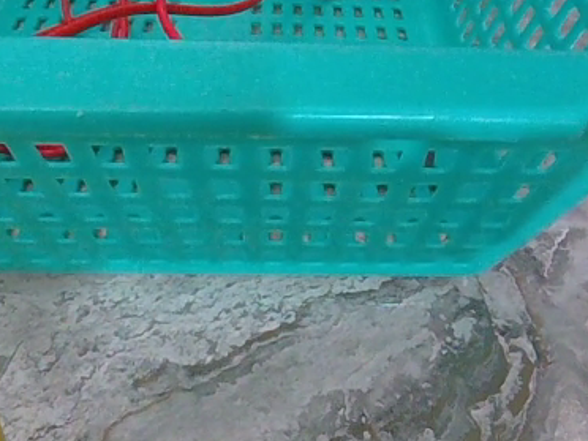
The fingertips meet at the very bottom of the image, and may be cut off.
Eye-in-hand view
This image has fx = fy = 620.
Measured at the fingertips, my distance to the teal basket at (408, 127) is 48 mm.
